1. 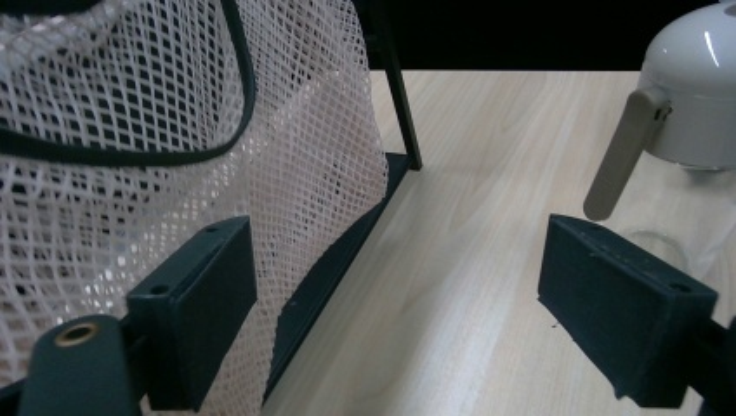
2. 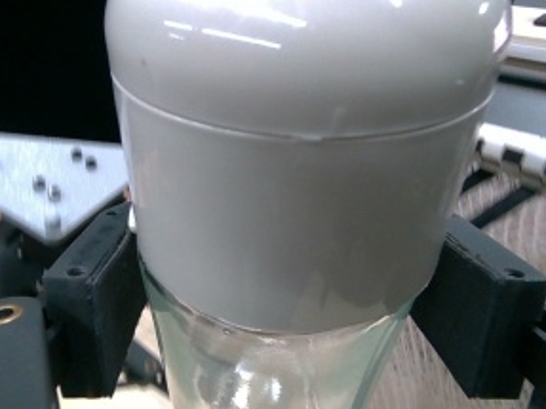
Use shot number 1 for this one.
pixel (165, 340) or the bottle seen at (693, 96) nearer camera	pixel (165, 340)
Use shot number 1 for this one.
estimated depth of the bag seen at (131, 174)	6 in
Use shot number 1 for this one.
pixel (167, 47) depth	6 in
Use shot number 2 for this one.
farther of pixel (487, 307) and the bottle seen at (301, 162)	pixel (487, 307)
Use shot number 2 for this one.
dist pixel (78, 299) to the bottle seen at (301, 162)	2 in
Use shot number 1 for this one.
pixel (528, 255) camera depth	12 in
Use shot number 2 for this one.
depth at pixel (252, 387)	3 in
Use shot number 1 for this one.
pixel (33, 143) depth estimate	5 in
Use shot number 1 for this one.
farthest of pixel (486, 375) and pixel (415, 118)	pixel (415, 118)
